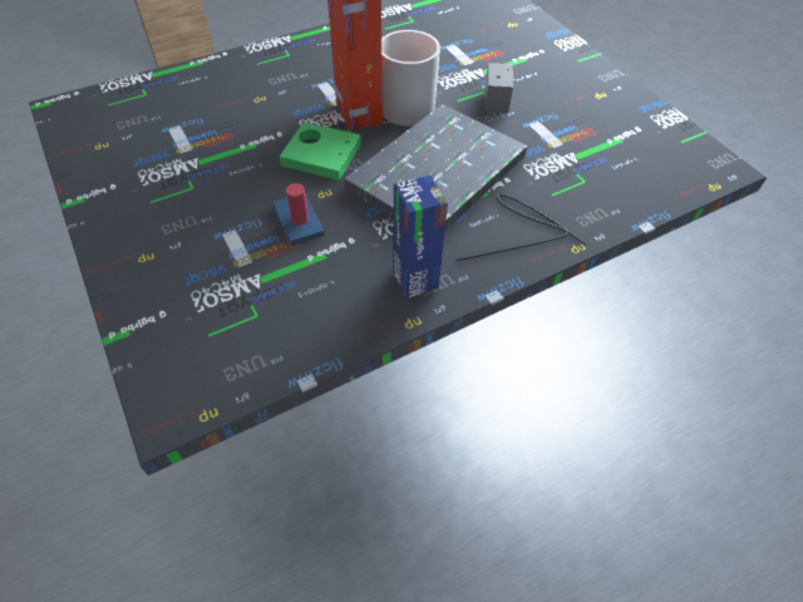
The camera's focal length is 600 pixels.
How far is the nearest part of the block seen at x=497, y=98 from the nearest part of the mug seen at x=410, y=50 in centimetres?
8cm
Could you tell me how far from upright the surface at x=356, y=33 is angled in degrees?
0°
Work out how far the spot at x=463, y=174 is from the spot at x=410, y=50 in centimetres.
25cm
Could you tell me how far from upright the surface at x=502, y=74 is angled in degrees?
90°
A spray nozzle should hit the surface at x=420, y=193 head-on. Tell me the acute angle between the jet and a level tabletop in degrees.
90°
